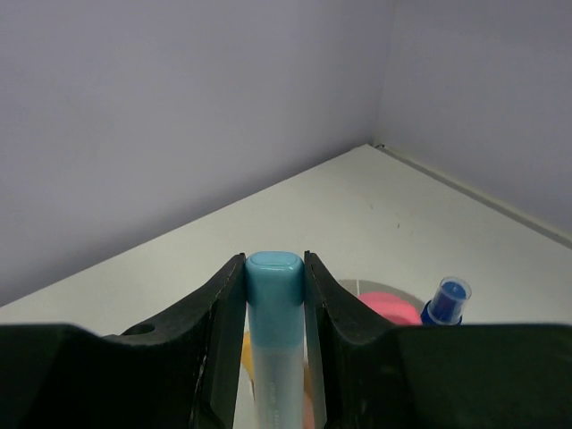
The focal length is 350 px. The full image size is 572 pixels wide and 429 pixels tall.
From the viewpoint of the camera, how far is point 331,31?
482mm

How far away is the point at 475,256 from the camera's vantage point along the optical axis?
16.53 inches

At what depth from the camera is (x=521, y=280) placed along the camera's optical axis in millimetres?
390

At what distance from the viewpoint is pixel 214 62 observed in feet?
1.313

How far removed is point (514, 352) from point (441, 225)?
1.531 feet

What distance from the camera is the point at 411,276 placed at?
0.395 m

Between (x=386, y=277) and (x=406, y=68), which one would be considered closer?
(x=386, y=277)

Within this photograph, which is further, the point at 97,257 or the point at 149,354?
the point at 97,257

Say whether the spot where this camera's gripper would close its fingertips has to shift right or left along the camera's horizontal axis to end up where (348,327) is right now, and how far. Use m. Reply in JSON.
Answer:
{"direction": "right", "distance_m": 0.018}

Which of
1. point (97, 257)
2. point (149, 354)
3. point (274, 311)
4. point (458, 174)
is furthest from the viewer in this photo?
point (458, 174)

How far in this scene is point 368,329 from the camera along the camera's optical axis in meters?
0.073

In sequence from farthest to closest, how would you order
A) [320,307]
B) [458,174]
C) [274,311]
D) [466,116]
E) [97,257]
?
[458,174] > [466,116] > [97,257] > [274,311] > [320,307]

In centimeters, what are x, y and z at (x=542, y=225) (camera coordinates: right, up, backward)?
(35.9, -1.2, -49.3)

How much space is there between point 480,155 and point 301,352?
50.2 cm

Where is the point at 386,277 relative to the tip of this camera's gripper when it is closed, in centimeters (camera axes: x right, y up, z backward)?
(11.5, -4.8, -24.5)

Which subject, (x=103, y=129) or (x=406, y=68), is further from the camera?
(x=406, y=68)

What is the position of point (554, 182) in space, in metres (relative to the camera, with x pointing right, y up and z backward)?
(0.358, 0.046, -0.468)

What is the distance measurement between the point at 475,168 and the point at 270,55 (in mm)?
355

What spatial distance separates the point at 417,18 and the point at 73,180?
51.9 centimetres

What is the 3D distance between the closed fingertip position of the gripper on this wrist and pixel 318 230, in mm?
309

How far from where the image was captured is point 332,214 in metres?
0.479

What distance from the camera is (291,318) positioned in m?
0.137

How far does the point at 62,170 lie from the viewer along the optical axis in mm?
357

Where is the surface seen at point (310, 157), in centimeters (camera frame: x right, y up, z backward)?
(3.7, 9.8, -58.2)

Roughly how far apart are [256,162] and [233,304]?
1.383ft

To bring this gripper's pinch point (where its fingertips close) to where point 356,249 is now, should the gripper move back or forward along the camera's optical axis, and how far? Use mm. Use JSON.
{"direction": "forward", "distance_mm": 279}

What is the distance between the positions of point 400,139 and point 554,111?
235 millimetres
